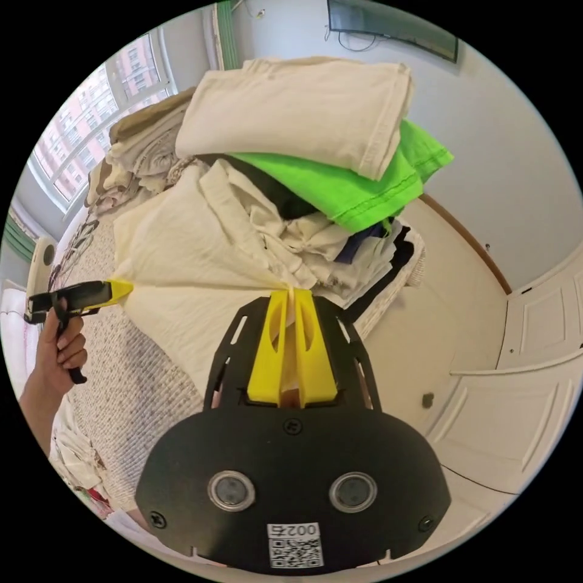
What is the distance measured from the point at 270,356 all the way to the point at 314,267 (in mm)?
151

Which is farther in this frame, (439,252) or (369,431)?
(439,252)

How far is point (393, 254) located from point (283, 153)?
229 millimetres

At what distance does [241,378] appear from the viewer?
0.06m

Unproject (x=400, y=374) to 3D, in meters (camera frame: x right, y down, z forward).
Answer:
(0.566, 0.425, 0.732)

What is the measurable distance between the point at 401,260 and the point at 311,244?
0.22 meters

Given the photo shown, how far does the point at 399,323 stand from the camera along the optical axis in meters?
0.82

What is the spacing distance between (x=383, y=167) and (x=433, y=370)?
3.669 feet

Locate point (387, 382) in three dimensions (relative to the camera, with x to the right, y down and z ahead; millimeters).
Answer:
(479, 454, 721)

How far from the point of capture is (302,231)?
0.17m

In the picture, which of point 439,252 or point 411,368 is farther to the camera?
point 439,252

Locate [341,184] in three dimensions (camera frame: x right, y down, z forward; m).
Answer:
(0.039, -0.089, 0.118)

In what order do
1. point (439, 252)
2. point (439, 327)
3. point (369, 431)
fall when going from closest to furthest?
point (369, 431) < point (439, 327) < point (439, 252)

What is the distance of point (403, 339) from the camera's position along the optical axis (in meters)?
0.79

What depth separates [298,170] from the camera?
126 mm

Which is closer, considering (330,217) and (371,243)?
(330,217)

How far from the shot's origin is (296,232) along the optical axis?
176mm

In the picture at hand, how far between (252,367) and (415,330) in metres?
1.05

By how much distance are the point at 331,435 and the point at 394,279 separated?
0.32 metres

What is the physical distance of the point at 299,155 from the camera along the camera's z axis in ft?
0.38

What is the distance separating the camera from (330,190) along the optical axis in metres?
0.12

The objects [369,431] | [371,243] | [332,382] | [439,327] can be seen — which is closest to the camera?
[369,431]

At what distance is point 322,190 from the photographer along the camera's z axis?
125mm
